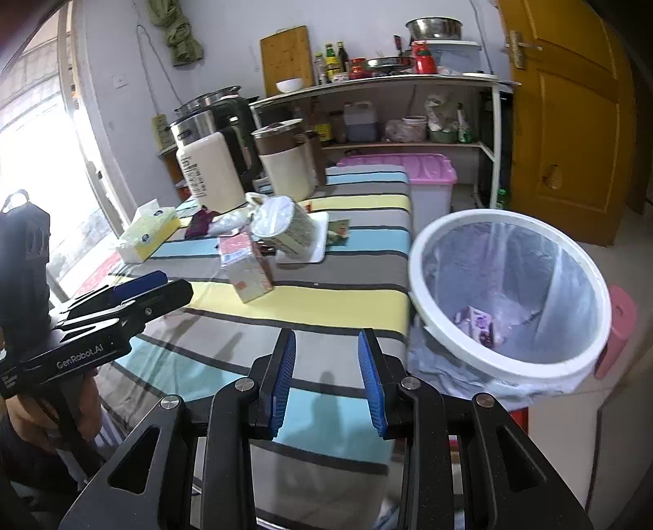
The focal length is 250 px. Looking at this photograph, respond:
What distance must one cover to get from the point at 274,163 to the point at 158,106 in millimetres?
1460

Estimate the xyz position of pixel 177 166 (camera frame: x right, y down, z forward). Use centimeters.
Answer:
(-93.8, -68.6, 130.0)

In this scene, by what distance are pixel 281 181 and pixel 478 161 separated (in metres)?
1.25

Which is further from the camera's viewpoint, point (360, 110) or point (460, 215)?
point (360, 110)

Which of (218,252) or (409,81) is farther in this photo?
(409,81)

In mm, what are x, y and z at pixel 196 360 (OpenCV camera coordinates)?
(-120, 81, 205)

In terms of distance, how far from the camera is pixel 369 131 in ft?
3.60

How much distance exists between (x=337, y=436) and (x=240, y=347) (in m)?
0.12

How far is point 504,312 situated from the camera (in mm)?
324

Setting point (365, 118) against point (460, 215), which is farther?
point (365, 118)

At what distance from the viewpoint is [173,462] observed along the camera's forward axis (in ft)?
0.14

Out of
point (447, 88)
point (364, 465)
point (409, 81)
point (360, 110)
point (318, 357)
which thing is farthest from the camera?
point (360, 110)

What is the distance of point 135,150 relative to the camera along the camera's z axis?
101.1 cm

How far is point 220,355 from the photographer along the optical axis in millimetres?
205

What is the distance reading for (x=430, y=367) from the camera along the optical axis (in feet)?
0.65

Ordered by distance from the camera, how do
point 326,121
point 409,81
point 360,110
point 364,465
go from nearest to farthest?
point 364,465 → point 409,81 → point 360,110 → point 326,121

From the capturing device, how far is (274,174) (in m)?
0.39

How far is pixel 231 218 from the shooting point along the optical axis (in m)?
0.38

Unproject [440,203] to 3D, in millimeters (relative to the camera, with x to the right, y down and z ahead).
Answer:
(454, -279, 885)

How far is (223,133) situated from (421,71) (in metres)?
0.78

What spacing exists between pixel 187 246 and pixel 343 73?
3.763 feet

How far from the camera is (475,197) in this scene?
1203 millimetres

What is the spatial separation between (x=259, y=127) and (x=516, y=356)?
1195 mm
